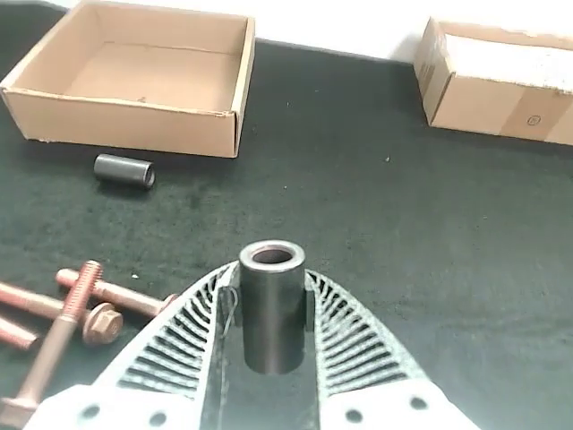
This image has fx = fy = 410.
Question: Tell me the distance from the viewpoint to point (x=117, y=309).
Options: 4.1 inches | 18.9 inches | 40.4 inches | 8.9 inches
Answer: 8.9 inches

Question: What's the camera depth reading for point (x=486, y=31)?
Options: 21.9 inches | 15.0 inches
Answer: 15.0 inches

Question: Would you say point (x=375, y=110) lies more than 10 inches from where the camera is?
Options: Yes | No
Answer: Yes

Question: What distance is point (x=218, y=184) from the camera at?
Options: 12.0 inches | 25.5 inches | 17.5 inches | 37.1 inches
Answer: 12.0 inches

